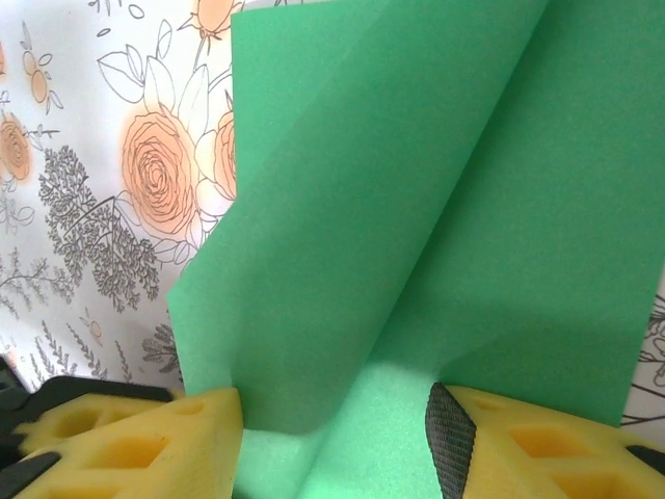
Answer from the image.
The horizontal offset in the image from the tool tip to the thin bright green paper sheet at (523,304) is 1.3 inches to the right.
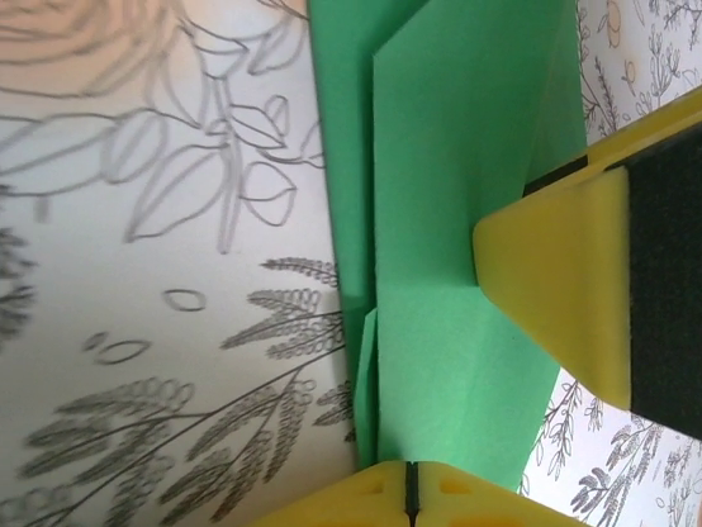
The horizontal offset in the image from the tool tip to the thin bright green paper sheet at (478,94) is 0.5 inches to the right.
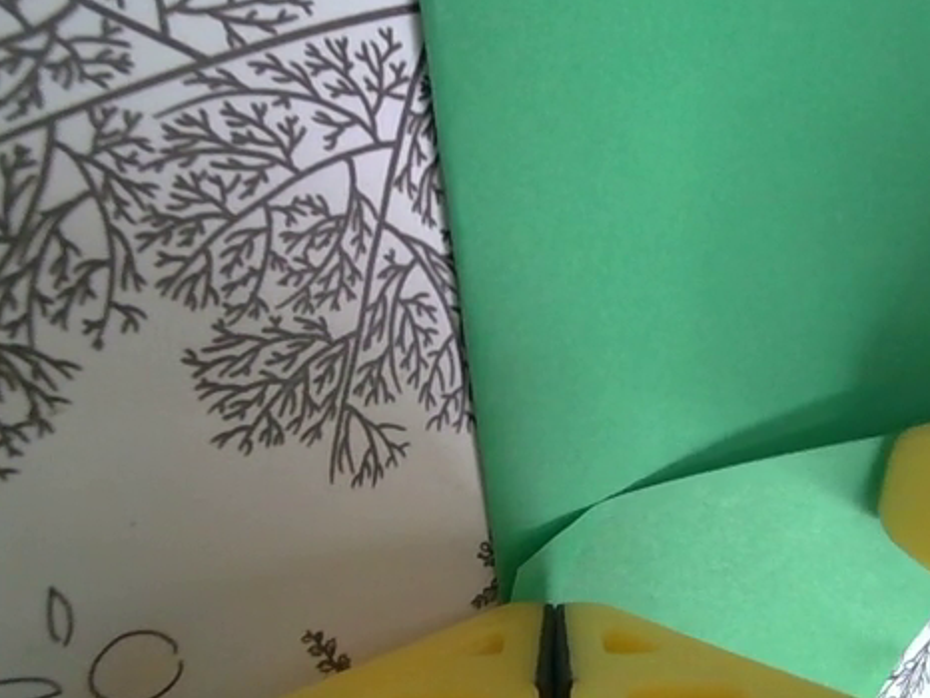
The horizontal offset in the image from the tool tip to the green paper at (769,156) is 1.1 inches to the right.
